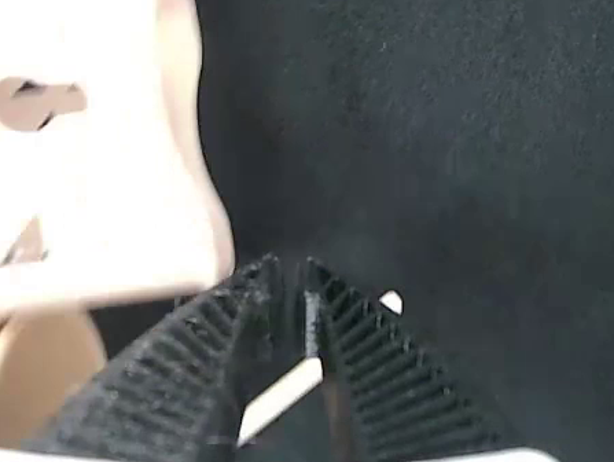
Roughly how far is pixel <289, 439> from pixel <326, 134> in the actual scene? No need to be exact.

9 cm or so.

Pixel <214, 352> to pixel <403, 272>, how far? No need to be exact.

Close to 9 cm.

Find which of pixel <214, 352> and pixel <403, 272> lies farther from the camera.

Pixel <403, 272> is the more distant one.

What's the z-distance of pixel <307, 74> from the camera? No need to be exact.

19 cm or so.

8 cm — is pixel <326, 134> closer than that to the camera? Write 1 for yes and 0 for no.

0

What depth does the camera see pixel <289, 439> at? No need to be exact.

Around 19 cm.

